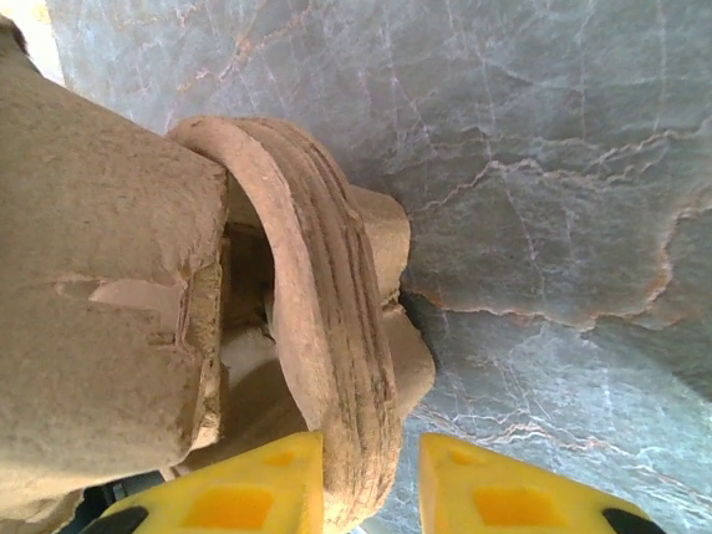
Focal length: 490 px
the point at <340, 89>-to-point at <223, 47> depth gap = 5.0 centimetres
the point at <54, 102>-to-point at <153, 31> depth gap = 17.0 centimetres
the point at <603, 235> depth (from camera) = 9.8 centimetres
